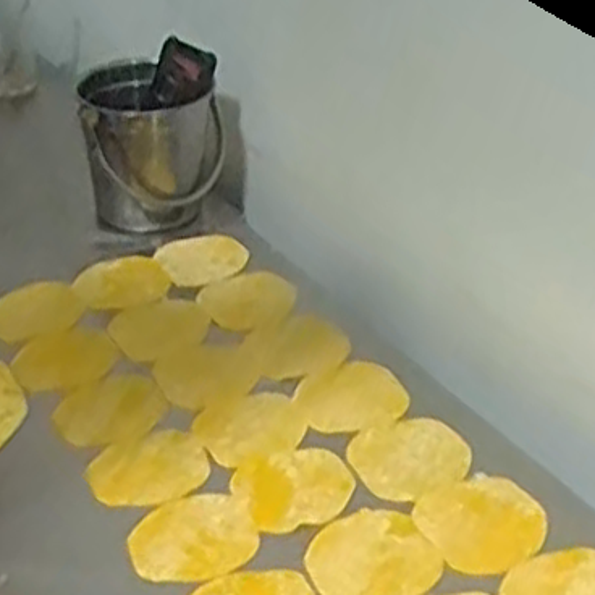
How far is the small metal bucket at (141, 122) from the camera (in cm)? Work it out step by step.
Edges: (171, 35), (169, 230)
Physical span ~ 19.0 cm
Apparent span = sqrt((171 - 169)**2 + (230 - 35)**2) = 195 px
Focal length ~ 1080 px
Distance from the camera = focal length * physical span / apparent span = 1080 * 19.0 / 195 = 105.2 cm
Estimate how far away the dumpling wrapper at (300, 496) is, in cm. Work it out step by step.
Edges: (231, 493), (353, 476)
Physical span ~ 8.5 cm
Apparent span = sqrt((353 - 231)**2 + (493 - 476)**2) = 123 px
Distance from the camera = focal length * physical span / apparent span = 1080 * 8.5 / 123 = 74.6 cm
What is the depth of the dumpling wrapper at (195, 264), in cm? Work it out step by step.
Edges: (163, 268), (249, 252)
Physical span ~ 7.9 cm
Apparent span = sqrt((249 - 163)**2 + (268 - 252)**2) = 87 px
Distance from the camera = focal length * physical span / apparent span = 1080 * 7.9 / 87 = 98.1 cm
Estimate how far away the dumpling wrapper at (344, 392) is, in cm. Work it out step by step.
Edges: (299, 410), (401, 384)
Physical span ~ 8.1 cm
Apparent span = sqrt((401 - 299)**2 + (410 - 384)**2) = 105 px
Distance from the camera = focal length * physical span / apparent span = 1080 * 8.1 / 105 = 83.3 cm
